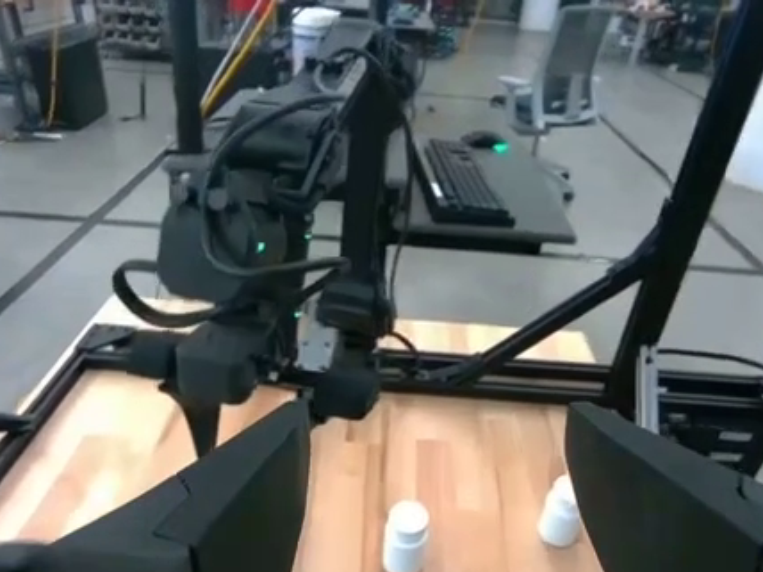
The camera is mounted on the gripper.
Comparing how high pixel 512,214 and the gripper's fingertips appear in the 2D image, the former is higher.
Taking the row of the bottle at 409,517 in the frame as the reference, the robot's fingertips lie above it.
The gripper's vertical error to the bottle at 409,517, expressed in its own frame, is 29.0 cm down.
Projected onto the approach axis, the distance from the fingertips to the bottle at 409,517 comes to 34.0 cm.
